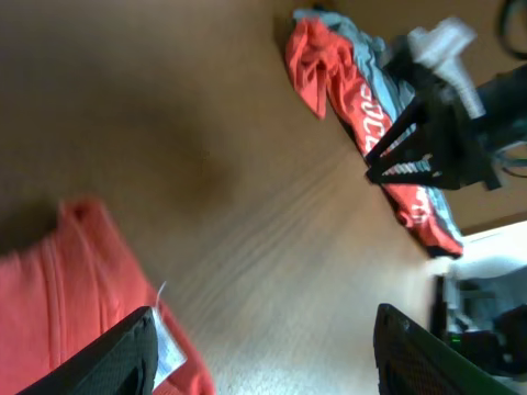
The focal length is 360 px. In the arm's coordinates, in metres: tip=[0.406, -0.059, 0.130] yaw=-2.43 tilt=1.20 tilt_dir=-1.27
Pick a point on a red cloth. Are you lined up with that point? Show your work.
Red cloth: pixel (48, 296)
Going straight down, the gripper lands at: (66, 368)
Offset right in the image ~ -0.019 m
Offset up in the image ~ 0.032 m
Image right, in the arm's axes = (cos(yaw), sin(yaw)) = (cos(-2.43), sin(-2.43)) = (-0.757, -0.653)
Image up, in the arm's axes = (-sin(yaw), cos(yaw)) = (0.653, -0.757)
Move = offset right * image right + offset up * image up = -0.019 * (-0.757, -0.653) + 0.032 * (0.653, -0.757) = (0.035, -0.012) m
Target = tip + move = (0.406, -0.059) + (0.035, -0.012) = (0.441, -0.071) m
Length of the move = sqrt(0.035**2 + (-0.012)**2) = 0.037 m
Lined up (within 0.02 m)? 0.037 >= 0.02, so no
